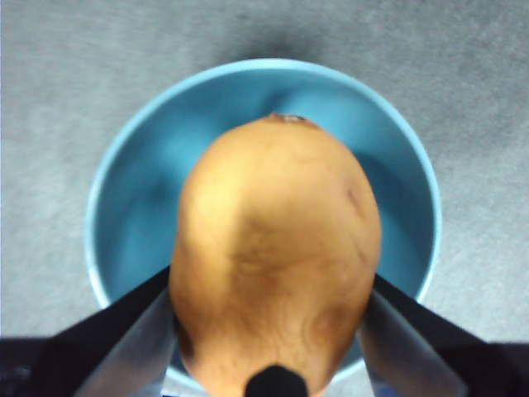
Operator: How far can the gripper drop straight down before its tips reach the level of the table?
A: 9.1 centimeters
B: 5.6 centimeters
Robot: B: 5.6 centimeters
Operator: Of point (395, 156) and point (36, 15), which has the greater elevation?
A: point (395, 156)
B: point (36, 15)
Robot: A: point (395, 156)
